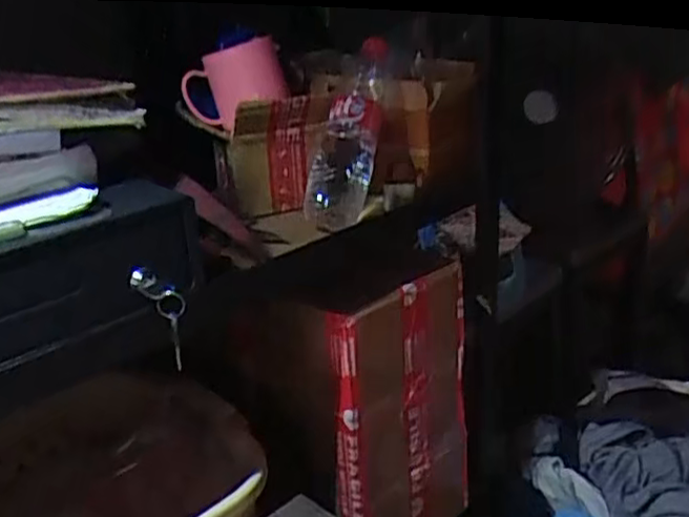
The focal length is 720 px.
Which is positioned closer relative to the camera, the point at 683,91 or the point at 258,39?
the point at 258,39

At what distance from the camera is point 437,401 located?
0.94 m

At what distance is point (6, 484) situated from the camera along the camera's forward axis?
0.88 metres

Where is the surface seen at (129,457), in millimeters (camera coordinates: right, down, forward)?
(-260, 241, 870)

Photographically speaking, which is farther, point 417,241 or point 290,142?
point 417,241

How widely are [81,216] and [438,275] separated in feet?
1.55

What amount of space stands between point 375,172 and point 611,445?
26.43 inches

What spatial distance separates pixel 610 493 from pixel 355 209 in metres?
0.66

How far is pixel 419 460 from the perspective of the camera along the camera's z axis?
0.93 m

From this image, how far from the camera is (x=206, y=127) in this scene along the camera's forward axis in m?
0.78

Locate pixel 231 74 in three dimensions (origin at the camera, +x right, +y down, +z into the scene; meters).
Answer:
(-0.118, -0.192, 0.749)

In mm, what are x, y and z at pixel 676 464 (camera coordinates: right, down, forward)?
(513, 319, 1108)

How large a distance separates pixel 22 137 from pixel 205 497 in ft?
1.49

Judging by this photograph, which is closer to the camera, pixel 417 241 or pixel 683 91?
pixel 417 241

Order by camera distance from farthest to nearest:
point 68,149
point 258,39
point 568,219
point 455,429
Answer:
point 568,219, point 455,429, point 258,39, point 68,149

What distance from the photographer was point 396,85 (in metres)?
0.79

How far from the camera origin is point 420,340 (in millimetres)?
893

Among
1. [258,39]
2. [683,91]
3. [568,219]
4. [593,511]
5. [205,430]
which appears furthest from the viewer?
[683,91]

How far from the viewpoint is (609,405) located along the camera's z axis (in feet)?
4.40

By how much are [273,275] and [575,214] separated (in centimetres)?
64.9

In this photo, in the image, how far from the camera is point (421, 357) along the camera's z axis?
0.91 meters

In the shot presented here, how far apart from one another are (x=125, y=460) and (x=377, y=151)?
0.48 m

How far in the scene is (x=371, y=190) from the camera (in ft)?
2.69
